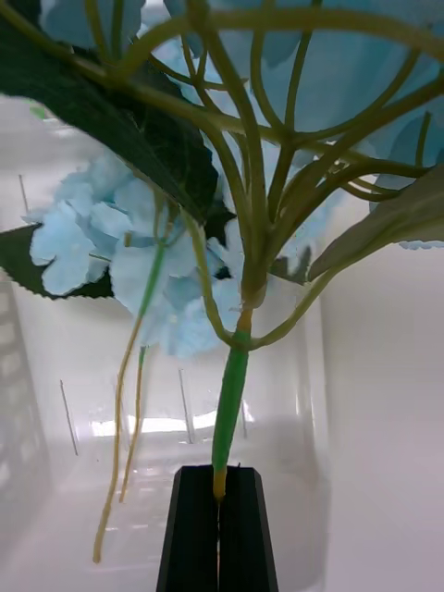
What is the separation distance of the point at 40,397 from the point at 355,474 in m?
0.303

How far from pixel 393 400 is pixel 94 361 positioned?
274 mm

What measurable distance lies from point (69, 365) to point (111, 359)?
37 millimetres

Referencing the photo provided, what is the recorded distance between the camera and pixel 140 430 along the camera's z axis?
32.8cm

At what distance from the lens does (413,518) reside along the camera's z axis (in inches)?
13.99

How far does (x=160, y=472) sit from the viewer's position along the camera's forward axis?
333mm

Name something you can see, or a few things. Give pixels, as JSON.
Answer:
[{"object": "blue flower", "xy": [304, 82]}]

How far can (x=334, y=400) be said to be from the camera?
1.099 ft

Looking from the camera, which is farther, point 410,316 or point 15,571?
point 410,316

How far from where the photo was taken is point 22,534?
28.5 centimetres

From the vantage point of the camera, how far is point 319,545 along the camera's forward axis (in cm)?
25.4

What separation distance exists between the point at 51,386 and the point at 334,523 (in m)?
0.303

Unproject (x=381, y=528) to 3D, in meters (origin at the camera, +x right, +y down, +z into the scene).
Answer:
(0.161, 0.232, 0.357)

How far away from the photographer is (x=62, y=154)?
0.937 feet

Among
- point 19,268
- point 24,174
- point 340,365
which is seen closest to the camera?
point 19,268

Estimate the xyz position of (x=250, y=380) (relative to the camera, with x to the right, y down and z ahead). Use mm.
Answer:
(26, 74, 318)

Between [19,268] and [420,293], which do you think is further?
[420,293]

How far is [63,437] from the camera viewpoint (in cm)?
32.8
